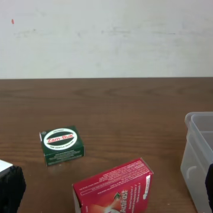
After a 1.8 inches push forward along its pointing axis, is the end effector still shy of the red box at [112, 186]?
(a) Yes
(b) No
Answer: a
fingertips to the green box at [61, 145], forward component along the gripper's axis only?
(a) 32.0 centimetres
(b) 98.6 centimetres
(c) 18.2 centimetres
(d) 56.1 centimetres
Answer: c
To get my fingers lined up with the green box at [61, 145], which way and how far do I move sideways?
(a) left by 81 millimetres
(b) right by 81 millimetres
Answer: a
